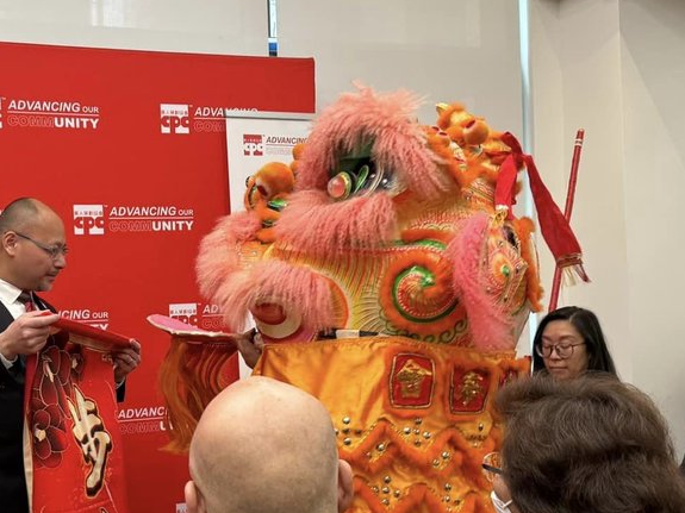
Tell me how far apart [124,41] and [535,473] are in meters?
3.44

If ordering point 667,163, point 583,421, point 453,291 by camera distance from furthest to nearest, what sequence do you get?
point 667,163 > point 453,291 > point 583,421

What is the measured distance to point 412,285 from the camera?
2.62 m

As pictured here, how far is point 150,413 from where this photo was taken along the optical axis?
4351 mm

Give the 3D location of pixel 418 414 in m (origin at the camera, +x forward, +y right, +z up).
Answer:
(2.59, 0.17, -0.37)

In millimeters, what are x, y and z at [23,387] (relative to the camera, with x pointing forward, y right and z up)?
(3198, -947, -388)

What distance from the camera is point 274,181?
291 centimetres

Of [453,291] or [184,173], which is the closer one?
[453,291]

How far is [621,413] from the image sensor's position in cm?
174

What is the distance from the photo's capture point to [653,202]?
5.37 metres

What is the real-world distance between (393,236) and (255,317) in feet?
1.26

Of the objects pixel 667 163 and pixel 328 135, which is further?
pixel 667 163

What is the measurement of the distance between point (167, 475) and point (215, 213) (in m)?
1.10

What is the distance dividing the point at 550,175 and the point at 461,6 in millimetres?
925

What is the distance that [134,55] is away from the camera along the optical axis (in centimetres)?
448

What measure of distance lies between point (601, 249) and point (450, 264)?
2959 millimetres

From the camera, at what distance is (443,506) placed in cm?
257

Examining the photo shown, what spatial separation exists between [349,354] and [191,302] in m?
2.04

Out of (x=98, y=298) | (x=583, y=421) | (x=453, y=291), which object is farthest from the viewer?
(x=98, y=298)

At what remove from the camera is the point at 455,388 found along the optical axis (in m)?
2.68

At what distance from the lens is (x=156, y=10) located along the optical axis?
15.6 ft

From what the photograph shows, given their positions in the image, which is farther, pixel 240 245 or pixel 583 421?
pixel 240 245

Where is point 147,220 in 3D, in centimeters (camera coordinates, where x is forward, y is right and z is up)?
(445, -79, 15)
